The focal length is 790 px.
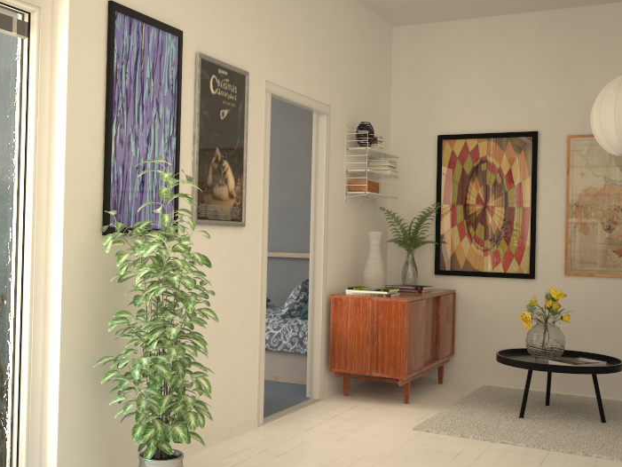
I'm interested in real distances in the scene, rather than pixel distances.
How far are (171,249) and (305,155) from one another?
4.06 metres

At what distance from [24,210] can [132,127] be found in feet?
2.15

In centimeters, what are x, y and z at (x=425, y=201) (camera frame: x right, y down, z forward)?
(93, -27, 653)

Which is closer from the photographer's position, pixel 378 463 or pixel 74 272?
pixel 74 272

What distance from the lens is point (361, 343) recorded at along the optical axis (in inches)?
211

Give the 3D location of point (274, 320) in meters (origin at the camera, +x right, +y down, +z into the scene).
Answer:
(-0.29, 0.68, 6.14)

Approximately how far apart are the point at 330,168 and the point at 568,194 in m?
1.88

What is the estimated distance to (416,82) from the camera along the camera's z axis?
21.6 ft

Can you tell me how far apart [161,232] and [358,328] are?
248cm

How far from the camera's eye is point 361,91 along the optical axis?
6.03m

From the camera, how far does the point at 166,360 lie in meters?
2.93

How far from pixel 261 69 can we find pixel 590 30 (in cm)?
285

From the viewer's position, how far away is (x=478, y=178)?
6.33 metres

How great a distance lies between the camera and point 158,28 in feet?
11.8

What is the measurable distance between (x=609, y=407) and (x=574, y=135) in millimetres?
1991

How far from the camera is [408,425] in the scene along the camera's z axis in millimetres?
4789

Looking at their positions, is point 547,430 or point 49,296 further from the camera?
point 547,430

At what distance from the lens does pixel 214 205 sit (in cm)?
409

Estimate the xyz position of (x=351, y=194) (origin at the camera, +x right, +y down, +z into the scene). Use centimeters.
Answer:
(30, -29, 589)

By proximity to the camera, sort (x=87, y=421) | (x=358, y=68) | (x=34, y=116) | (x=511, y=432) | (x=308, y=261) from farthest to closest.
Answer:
1. (x=308, y=261)
2. (x=358, y=68)
3. (x=511, y=432)
4. (x=87, y=421)
5. (x=34, y=116)

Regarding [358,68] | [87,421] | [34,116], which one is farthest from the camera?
[358,68]

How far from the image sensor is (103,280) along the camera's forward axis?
3.31 meters

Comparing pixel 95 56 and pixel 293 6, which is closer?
pixel 95 56
